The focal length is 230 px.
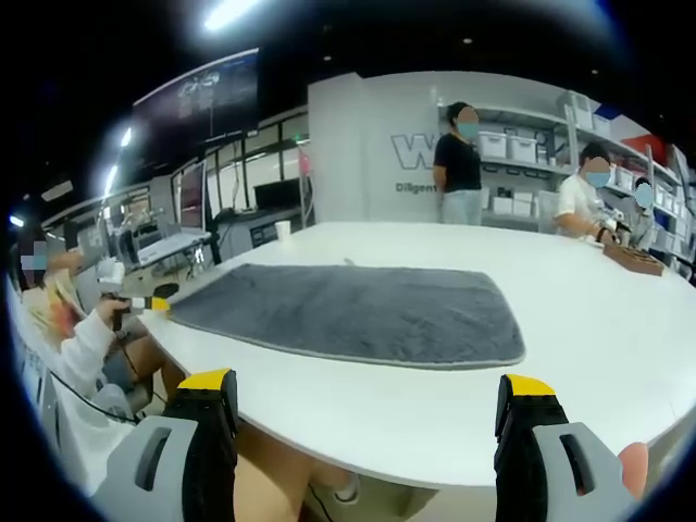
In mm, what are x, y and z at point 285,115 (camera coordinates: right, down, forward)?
(-1275, -2670, 3124)

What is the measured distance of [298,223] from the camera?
3008 mm

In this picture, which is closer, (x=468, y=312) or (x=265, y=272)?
(x=468, y=312)

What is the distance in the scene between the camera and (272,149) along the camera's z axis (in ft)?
11.519

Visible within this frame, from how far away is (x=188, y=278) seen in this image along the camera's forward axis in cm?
62.4

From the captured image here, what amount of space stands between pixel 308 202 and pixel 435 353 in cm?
293.5

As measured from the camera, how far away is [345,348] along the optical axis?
1.017 ft

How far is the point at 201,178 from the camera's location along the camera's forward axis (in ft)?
1.842

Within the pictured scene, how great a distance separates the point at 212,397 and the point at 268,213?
9.371 ft

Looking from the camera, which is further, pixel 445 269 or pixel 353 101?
pixel 353 101

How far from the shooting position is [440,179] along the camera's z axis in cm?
150.7

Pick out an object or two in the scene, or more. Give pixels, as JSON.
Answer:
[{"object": "wooden box", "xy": [636, 259]}]

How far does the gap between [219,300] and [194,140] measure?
558 mm

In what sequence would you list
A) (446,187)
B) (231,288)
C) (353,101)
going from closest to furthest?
(231,288)
(446,187)
(353,101)

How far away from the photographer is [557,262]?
56.0 centimetres

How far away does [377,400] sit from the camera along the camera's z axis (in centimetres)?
22.7

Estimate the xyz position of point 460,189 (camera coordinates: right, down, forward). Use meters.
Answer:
(0.721, -0.587, 1.462)

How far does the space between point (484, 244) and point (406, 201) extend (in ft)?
7.115
